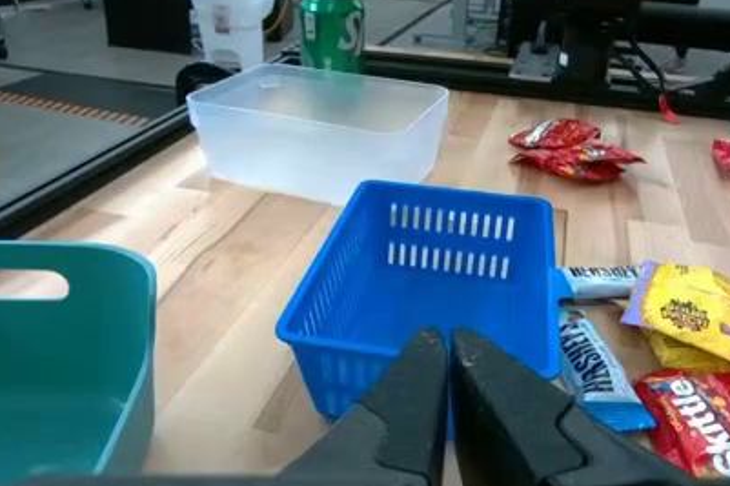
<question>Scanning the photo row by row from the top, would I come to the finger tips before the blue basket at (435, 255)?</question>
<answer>no</answer>
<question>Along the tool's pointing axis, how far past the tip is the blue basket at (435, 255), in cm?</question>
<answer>24.4 centimetres</answer>
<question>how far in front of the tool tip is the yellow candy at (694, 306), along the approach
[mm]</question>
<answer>180 millimetres</answer>
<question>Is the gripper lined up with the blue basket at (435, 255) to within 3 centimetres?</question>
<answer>no</answer>
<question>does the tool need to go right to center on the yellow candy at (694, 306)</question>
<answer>yes</answer>
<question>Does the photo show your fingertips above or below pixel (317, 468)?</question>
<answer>above</answer>
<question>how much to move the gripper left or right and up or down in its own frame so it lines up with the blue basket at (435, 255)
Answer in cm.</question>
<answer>1.4 centimetres right; 7.2 centimetres down</answer>
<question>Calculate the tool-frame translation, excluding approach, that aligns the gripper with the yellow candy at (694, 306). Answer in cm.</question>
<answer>14.4 centimetres right; 7.6 centimetres down</answer>
